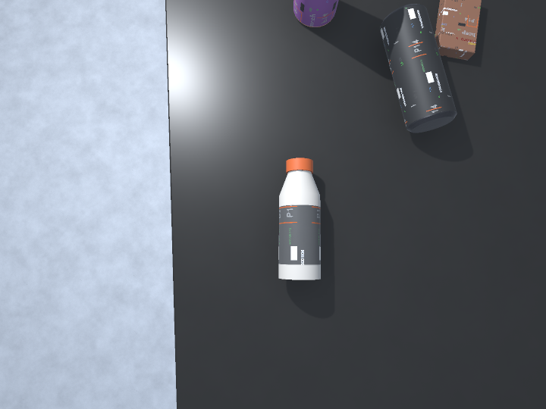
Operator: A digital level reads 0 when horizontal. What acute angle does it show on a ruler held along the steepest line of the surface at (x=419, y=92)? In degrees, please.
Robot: Roughly 34°
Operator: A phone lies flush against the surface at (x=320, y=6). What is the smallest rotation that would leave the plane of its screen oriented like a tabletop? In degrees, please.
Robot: Roughly 90°
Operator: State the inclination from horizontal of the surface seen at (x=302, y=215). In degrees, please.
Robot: Roughly 4°
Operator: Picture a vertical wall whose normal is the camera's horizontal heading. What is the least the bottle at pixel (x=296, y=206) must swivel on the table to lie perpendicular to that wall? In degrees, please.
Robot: Roughly 1°
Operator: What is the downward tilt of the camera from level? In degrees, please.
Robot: Roughly 82°
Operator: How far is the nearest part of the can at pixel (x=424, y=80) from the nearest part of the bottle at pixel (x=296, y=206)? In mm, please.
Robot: Roughly 114 mm
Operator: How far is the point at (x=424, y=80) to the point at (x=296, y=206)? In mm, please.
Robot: Roughly 192 mm
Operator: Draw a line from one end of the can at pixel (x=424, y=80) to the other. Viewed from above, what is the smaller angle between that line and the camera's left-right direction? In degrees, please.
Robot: Roughly 78°
